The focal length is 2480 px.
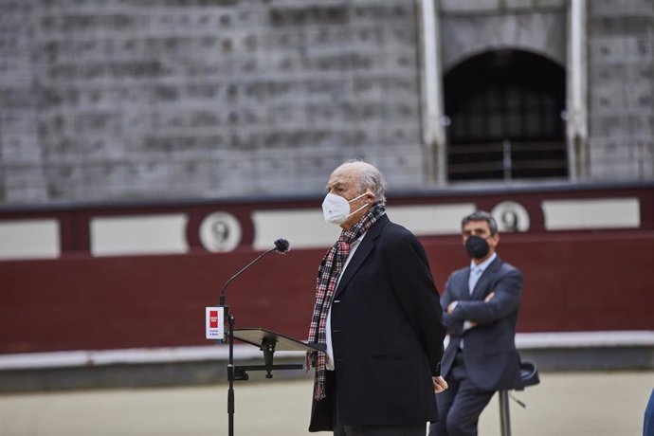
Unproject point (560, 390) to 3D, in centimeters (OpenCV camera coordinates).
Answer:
(191, 141, 2028)

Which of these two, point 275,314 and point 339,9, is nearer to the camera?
point 275,314

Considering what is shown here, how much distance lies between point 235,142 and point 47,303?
6.16m

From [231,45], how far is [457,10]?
3.37 m

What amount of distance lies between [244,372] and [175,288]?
1423 centimetres

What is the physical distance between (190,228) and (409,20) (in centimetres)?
550

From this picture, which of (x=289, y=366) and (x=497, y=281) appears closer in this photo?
(x=289, y=366)

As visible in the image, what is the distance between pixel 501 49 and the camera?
32500 millimetres

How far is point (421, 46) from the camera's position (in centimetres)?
2998

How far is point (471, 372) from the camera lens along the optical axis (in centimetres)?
1213

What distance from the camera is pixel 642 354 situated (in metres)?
23.1

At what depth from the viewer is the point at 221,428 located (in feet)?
56.4

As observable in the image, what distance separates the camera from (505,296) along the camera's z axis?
12.5 meters

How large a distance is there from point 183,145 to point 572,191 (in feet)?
18.3

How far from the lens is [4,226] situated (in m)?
26.2

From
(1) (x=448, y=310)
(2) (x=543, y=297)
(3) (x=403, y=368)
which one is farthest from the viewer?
(2) (x=543, y=297)

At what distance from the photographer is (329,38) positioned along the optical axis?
2991cm

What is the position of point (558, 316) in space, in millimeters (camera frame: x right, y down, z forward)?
(2185, 925, 23422)

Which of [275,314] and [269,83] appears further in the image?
[269,83]

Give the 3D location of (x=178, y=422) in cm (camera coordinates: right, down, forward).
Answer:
(-108, 149, 1812)

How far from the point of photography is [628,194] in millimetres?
26312

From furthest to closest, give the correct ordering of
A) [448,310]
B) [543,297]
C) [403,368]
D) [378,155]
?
[378,155]
[543,297]
[448,310]
[403,368]

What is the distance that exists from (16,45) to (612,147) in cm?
755
